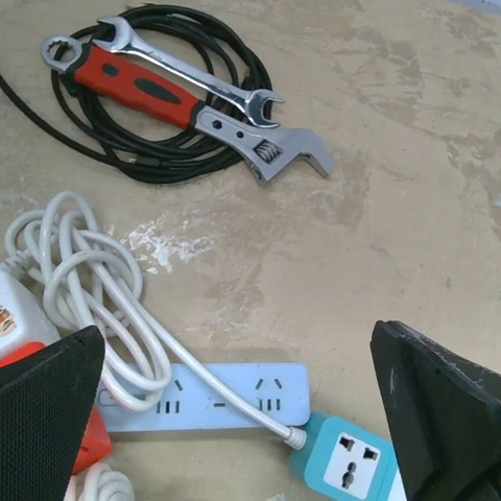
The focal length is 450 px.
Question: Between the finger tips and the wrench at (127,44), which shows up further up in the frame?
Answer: The wrench at (127,44).

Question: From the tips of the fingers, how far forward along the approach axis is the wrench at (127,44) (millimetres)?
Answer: 298 millimetres.

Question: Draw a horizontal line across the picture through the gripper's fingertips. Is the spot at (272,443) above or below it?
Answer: Below.

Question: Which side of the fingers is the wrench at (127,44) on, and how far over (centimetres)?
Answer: 10.9 centimetres left.

